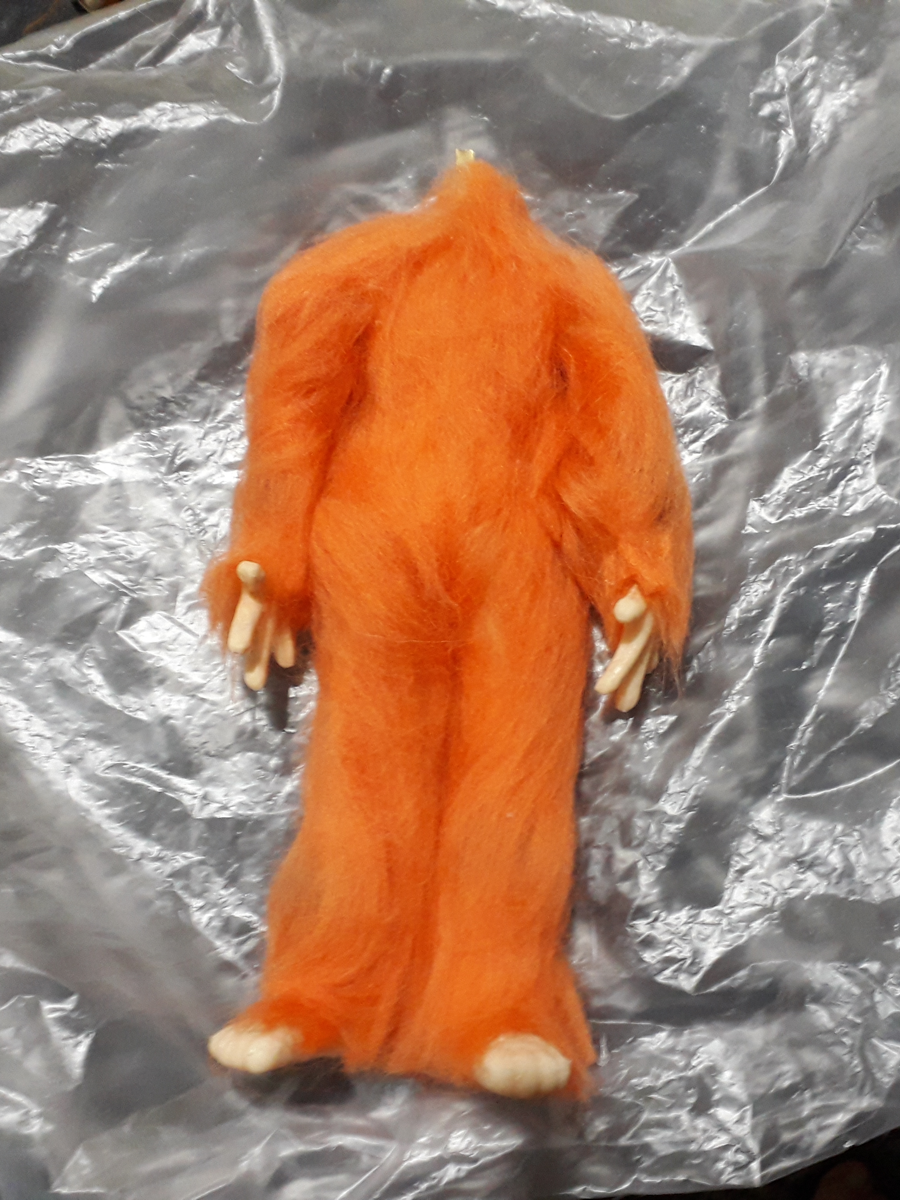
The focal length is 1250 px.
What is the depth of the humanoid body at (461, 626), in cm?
34.0
